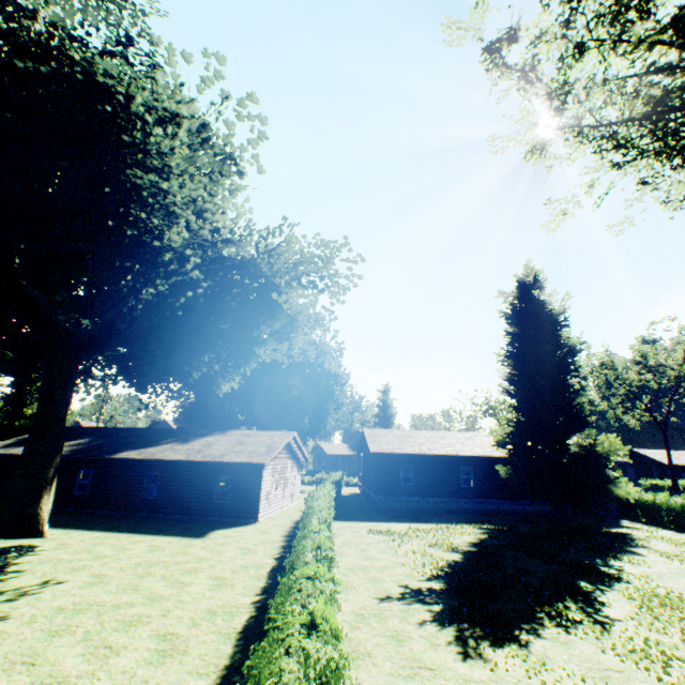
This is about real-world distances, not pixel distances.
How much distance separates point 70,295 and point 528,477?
34.4 meters

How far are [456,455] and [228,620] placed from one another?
889 inches

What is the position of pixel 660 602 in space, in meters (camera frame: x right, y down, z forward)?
(10.15, 8.27, 10.91)

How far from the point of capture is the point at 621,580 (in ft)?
42.2

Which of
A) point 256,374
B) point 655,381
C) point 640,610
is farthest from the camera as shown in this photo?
point 655,381

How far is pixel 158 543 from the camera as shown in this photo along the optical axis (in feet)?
52.2

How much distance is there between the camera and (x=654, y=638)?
8625 millimetres

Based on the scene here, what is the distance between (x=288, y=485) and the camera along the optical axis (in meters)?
27.4

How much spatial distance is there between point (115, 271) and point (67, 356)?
8983mm

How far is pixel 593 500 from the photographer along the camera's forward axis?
22172 millimetres

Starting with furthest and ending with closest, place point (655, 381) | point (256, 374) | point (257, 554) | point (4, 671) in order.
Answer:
point (655, 381) → point (256, 374) → point (257, 554) → point (4, 671)

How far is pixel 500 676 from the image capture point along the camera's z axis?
22.7ft

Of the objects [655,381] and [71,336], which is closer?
[71,336]

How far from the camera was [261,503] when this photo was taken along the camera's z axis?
21.6 meters

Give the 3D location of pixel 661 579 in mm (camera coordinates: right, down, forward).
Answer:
(12265, 9101, 13148)

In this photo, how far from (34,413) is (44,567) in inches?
1275

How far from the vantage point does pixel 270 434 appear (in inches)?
1061

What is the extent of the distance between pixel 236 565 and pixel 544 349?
25270 millimetres

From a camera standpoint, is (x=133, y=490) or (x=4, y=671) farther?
(x=133, y=490)

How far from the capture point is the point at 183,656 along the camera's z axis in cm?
725

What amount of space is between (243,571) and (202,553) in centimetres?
303

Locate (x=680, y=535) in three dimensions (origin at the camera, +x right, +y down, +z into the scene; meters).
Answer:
(21.26, 12.16, 21.56)
